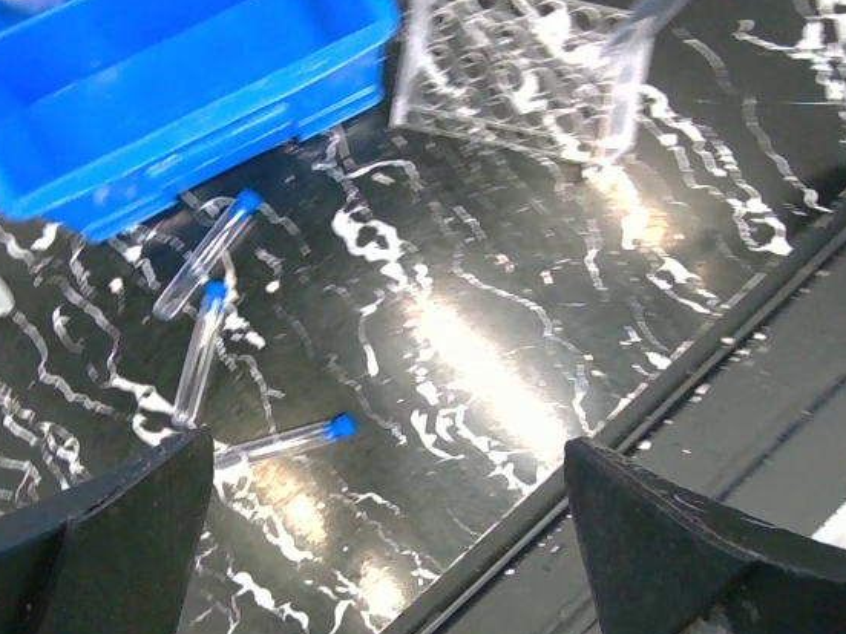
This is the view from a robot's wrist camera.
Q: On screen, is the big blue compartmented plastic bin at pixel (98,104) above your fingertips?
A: yes
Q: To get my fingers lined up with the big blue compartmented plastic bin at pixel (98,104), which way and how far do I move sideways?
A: 17.1cm to the left
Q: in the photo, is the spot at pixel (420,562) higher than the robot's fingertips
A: no
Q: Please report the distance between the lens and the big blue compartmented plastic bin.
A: around 33.7cm
